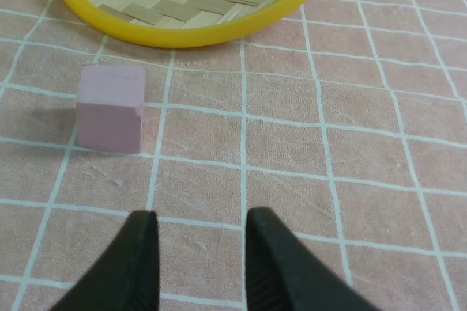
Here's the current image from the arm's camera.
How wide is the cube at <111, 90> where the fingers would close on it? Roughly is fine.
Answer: 3 cm
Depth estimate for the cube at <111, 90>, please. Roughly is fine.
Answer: 27 cm
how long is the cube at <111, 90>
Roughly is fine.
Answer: 5 cm
